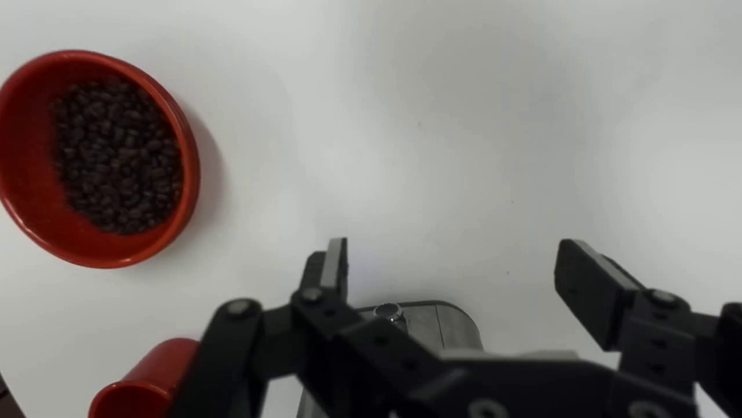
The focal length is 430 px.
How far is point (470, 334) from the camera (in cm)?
35.7
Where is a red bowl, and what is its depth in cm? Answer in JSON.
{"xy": [29, 175], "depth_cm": 35.9}
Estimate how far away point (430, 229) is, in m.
0.385
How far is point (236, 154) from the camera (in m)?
0.384
